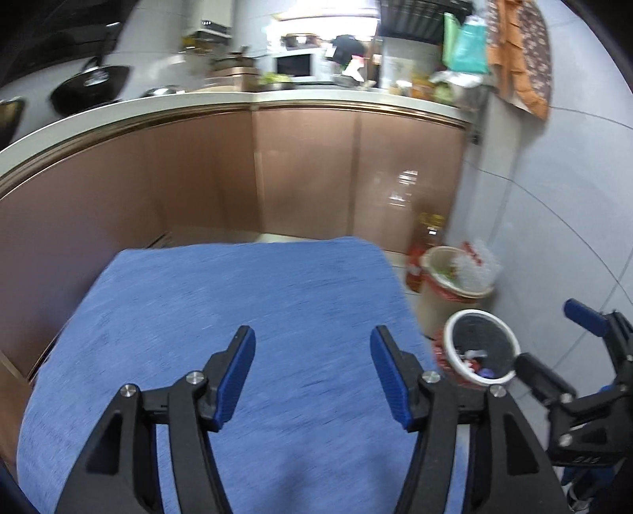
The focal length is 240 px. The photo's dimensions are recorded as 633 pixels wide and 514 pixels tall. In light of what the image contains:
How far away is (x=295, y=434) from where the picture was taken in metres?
0.19

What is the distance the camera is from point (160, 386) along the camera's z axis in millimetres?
220

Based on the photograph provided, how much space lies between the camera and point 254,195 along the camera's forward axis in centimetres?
110.1

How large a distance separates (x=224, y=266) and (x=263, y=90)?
46.27 inches

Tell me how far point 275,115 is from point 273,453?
43.14 inches

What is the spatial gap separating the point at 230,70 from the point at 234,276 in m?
1.30

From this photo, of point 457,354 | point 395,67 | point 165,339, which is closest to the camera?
point 165,339

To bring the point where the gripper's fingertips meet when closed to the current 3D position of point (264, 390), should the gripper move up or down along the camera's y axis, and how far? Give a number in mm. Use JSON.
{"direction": "down", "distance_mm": 99}

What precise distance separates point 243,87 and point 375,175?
2.937ft

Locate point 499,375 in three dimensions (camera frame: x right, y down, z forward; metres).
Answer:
(0.512, 0.300, 0.471)

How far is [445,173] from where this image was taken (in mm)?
849

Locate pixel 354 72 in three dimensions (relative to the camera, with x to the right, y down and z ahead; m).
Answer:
(0.230, -1.069, 1.012)

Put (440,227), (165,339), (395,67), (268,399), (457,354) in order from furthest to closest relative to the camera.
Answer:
(395,67) > (440,227) > (457,354) > (165,339) > (268,399)

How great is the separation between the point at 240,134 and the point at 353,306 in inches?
34.06

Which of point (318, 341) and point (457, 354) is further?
point (457, 354)

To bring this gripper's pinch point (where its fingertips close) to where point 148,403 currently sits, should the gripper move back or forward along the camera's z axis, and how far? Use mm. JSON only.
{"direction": "back", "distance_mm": 70}

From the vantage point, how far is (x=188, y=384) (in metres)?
0.07

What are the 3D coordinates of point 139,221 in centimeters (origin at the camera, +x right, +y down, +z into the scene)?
(-44.0, -11.4, 49.6)

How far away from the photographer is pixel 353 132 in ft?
2.83

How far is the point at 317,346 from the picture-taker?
280 mm

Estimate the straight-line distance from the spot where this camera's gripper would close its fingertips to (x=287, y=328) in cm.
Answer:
18.1

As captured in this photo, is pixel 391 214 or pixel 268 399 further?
pixel 391 214

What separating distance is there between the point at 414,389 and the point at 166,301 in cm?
37.2

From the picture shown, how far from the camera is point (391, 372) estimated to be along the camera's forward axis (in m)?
0.08

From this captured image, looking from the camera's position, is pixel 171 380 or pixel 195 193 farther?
pixel 195 193

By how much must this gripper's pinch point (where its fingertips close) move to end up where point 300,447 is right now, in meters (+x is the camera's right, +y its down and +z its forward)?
(-0.012, 0.136, 0.052)

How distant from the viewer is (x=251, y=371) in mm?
250
